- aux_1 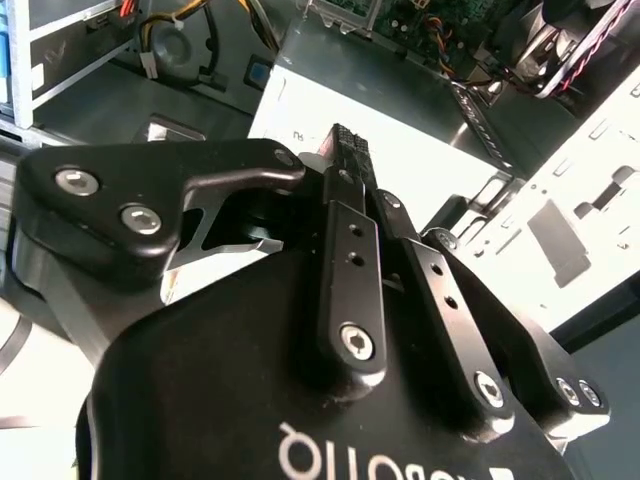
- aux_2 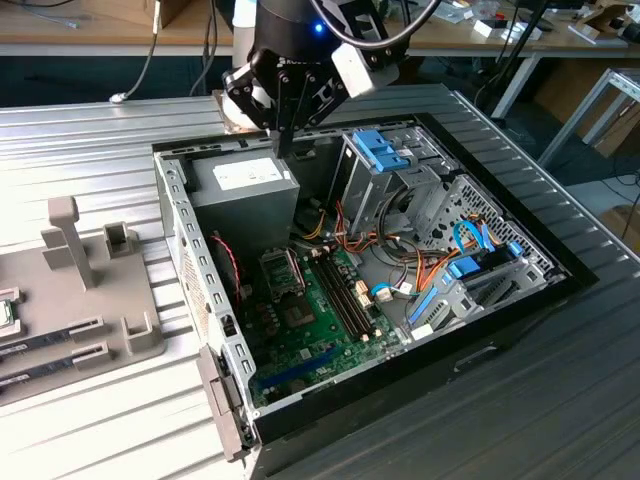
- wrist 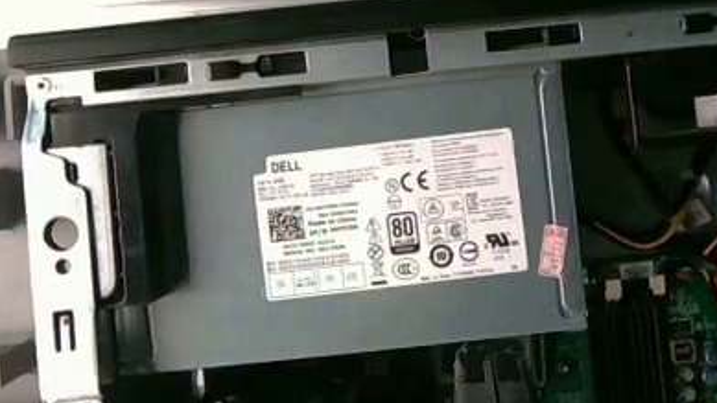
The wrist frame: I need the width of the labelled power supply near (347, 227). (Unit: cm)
about 8 centimeters
